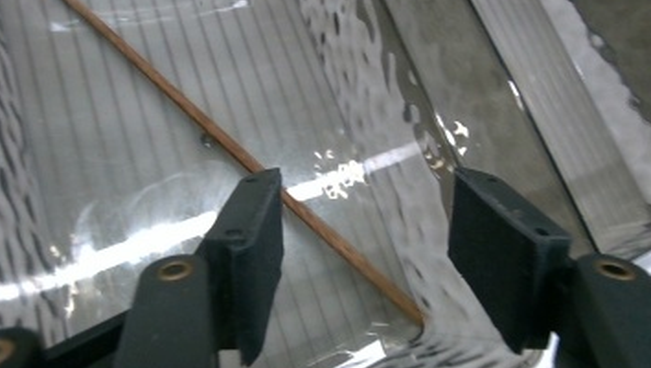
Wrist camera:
(1) I need to know which is nearer the camera, point (107, 333) or the chopstick at (221, 138).
Solution: Point (107, 333)
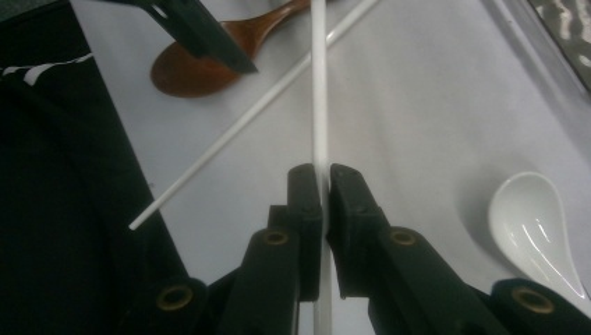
(2) I need to know which is nearer the camera, point (138, 159) or the white chopstick at (319, 84).
Solution: The white chopstick at (319, 84)
